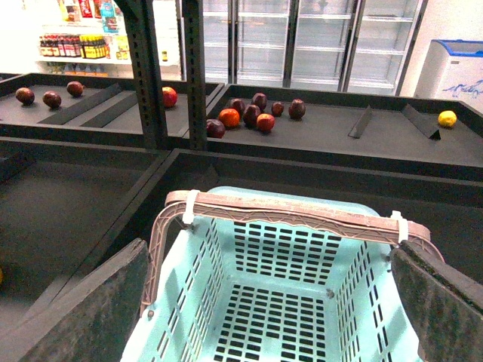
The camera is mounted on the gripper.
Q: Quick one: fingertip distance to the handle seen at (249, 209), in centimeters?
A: 20.6 centimeters
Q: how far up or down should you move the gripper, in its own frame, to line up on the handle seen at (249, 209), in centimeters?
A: down 10.6 centimeters
